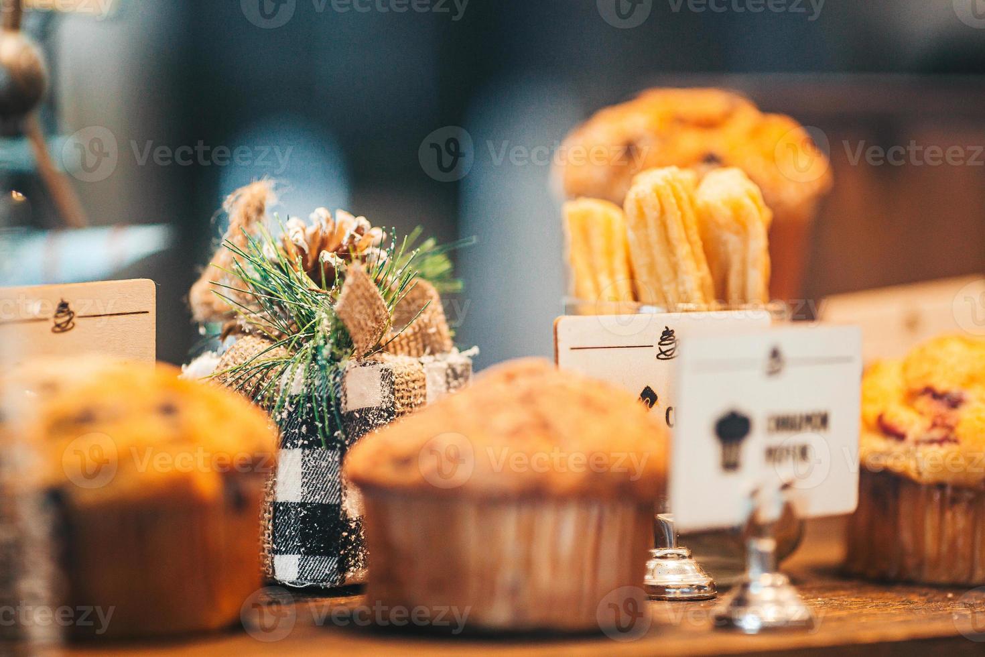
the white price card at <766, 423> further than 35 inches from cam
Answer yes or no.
No.

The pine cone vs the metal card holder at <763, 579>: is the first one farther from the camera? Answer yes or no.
Yes.

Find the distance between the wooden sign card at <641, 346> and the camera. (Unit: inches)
Around 20.4 inches.

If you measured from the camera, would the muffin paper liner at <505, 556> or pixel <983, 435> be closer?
The muffin paper liner at <505, 556>.

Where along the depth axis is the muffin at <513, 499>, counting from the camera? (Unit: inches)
Around 16.3 inches.

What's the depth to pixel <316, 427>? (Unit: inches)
Around 19.8 inches.

